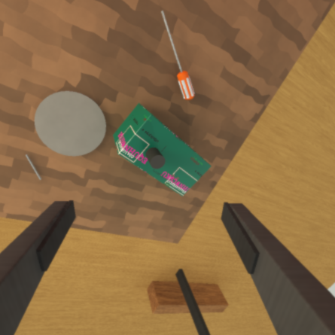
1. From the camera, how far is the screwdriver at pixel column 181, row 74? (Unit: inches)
11.8 in from the camera.
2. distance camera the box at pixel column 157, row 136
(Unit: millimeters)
About 266 mm from the camera.
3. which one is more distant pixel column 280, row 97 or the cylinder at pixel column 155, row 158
Pixel column 280, row 97, it's more distant.
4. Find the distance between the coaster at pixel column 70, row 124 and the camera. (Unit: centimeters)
28.9 cm from the camera.
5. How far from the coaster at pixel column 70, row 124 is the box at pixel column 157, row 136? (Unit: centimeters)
Roughly 14.1 cm.
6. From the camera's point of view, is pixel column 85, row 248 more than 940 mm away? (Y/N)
Y.
